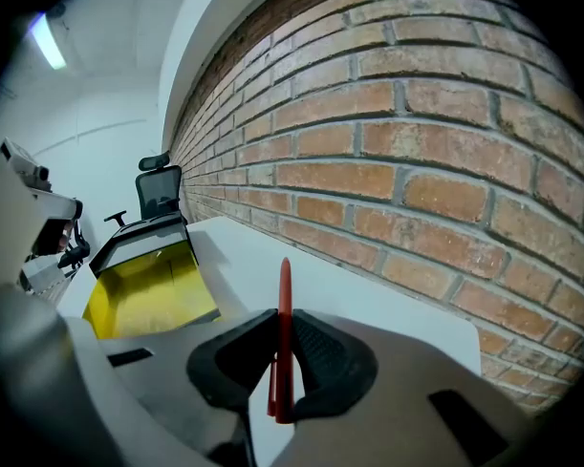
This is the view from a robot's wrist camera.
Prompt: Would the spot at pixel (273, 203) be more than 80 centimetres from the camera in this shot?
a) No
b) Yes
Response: a) No

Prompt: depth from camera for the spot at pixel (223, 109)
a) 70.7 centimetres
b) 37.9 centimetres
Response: b) 37.9 centimetres

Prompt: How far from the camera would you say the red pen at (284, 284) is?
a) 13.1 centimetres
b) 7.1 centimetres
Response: a) 13.1 centimetres

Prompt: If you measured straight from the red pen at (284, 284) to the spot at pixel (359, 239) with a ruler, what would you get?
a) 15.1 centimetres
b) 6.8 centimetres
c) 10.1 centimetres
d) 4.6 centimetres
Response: a) 15.1 centimetres

